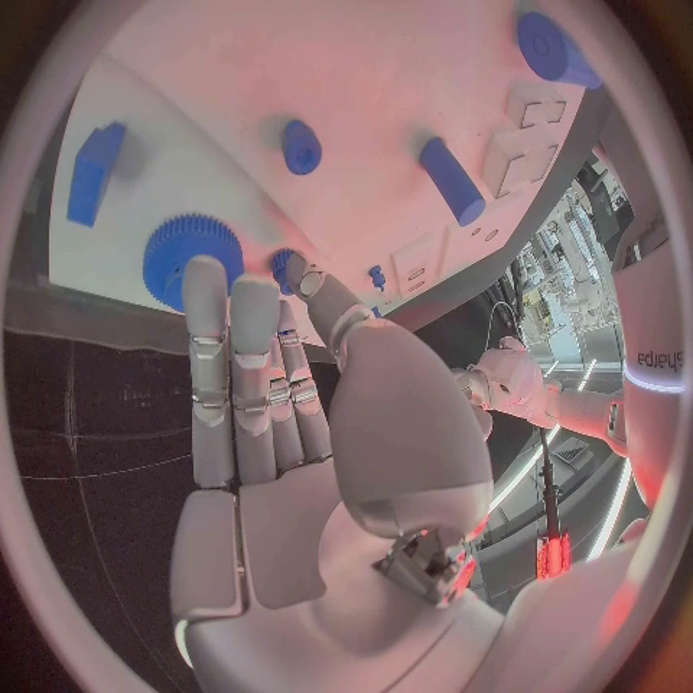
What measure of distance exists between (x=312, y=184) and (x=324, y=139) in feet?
0.06

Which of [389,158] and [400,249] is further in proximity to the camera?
[400,249]

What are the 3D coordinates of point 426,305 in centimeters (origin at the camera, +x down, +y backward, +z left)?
(-7.5, -41.9, -20.0)

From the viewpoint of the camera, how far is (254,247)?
114 mm

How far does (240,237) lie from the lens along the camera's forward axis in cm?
10.2

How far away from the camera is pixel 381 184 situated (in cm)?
9.3

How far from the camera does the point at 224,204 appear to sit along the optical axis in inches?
3.11

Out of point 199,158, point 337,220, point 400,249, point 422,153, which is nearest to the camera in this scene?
point 199,158

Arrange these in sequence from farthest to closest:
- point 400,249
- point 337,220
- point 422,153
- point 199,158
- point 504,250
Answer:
point 504,250
point 400,249
point 337,220
point 422,153
point 199,158

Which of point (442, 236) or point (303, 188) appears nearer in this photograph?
point (303, 188)

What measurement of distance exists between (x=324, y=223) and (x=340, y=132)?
46 millimetres

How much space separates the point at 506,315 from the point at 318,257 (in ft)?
2.73

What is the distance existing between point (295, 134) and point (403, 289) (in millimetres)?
232

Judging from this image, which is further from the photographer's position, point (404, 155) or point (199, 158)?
point (404, 155)

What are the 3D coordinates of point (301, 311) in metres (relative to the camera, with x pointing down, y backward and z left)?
(-0.032, -0.215, 0.043)

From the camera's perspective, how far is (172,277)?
7.9cm

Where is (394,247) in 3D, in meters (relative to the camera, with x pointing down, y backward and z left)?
(-0.077, -0.176, -0.054)

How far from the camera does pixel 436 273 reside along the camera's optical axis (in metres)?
0.26

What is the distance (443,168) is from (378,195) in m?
0.04

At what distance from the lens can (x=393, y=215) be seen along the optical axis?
0.388 feet

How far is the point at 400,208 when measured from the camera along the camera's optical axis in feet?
0.37

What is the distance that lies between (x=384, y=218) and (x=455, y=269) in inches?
8.83

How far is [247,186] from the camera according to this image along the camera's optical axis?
78 millimetres
